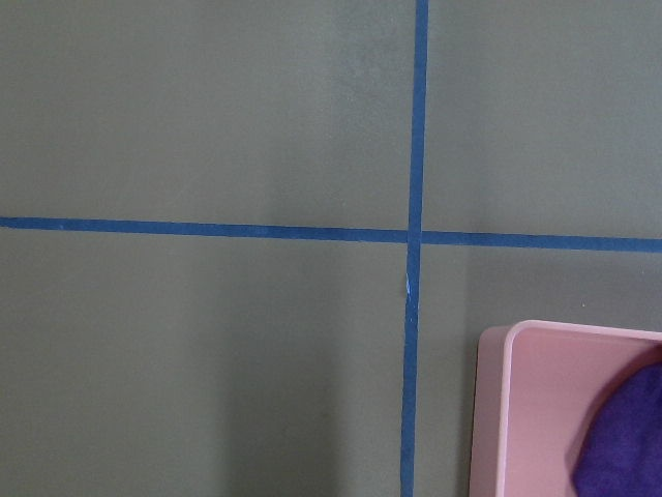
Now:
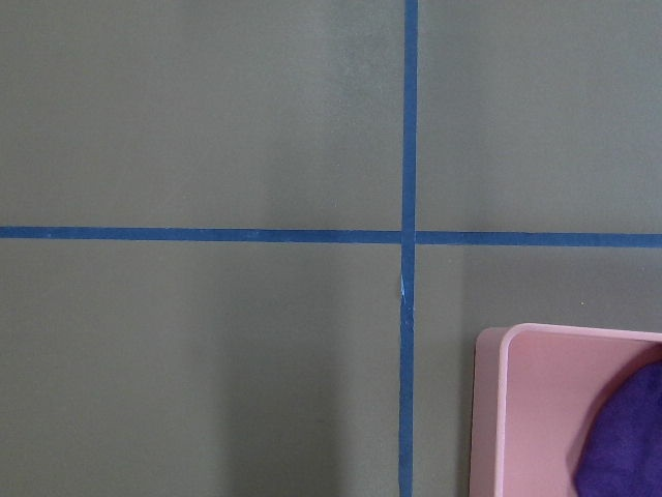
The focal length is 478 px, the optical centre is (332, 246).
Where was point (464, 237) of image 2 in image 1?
[469, 238]
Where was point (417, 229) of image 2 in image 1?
[423, 229]
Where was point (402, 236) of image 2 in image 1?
[409, 236]
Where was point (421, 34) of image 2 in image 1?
[431, 39]
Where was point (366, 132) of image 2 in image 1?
[375, 133]
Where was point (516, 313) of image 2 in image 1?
[519, 313]
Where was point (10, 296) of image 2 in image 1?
[21, 286]
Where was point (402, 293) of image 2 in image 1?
[408, 291]
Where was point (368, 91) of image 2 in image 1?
[378, 93]
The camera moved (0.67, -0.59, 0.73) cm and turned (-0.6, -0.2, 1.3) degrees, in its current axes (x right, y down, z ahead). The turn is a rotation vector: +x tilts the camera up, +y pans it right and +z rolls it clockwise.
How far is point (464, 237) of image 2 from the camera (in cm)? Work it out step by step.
Same point in image 1: (469, 238)
Lens distortion: small
With the camera's turn undone = (469, 238) rotated by (0.6, 0.2, -1.3) degrees = (471, 230)
Shift in x = 471 - 464 = 7 px, too small to triangulate
Depth ≈ 36.3 cm
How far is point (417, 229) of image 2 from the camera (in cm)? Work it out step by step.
Same point in image 1: (423, 229)
Lens distortion: small
With the camera's turn undone = (423, 229) rotated by (0.6, 0.2, -1.3) degrees = (424, 222)
Shift in x = 424 - 417 = 7 px, too small to triangulate
Depth ≈ 36.7 cm
